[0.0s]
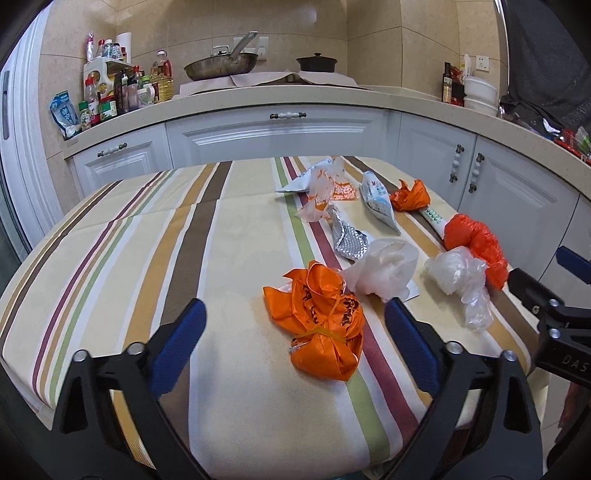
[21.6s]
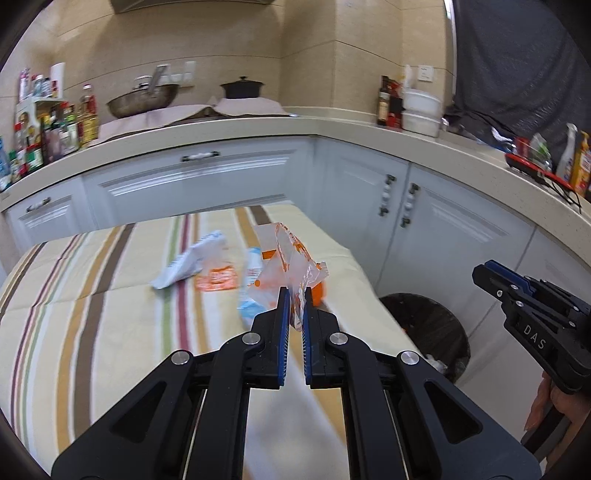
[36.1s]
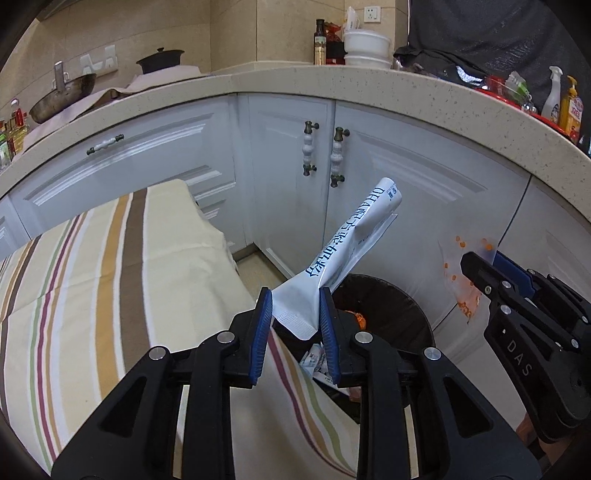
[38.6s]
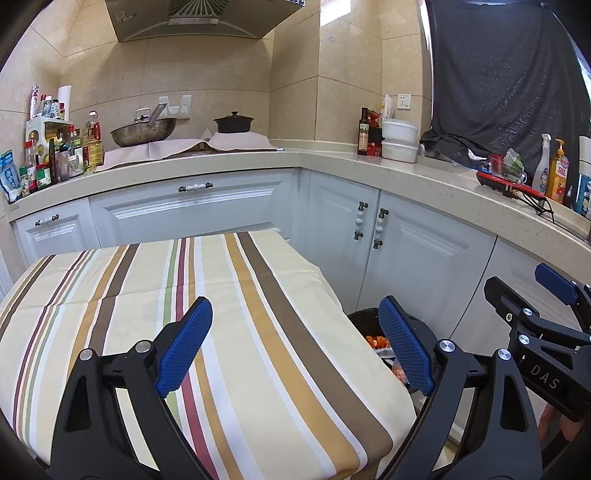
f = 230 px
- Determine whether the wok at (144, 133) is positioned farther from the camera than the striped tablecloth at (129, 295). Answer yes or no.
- yes
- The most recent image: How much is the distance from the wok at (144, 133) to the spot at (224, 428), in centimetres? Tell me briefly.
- Looks like 94.2 cm.
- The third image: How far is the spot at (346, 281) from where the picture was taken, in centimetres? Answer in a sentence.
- I'd say 42.8 cm.
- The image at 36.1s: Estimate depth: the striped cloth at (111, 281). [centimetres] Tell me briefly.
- Somewhere near 18.0 cm.
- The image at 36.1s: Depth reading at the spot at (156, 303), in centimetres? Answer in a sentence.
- It's roughly 16.6 cm from the lens.
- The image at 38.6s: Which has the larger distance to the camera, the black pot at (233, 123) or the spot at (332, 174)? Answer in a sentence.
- The black pot at (233, 123) is farther.
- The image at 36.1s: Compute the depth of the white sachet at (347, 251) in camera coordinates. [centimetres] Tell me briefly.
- 13.4 cm from the camera.
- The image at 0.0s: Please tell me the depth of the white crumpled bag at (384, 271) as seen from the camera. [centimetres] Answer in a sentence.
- It's 14.3 cm away.
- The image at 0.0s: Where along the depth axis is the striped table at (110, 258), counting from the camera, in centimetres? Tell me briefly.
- Somewhere near 20.9 cm.
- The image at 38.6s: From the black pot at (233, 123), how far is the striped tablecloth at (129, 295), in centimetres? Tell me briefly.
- About 87.6 cm apart.
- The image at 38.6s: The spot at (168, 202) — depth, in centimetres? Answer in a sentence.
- The spot at (168, 202) sits about 67.5 cm away.
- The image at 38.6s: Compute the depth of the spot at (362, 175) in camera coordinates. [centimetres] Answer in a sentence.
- That's 60.7 cm.
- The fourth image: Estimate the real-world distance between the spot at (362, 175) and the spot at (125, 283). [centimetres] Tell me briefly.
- About 63.2 cm.
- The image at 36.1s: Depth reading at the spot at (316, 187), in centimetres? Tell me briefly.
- Around 50.4 cm.
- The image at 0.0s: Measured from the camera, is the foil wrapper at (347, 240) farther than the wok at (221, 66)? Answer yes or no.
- no
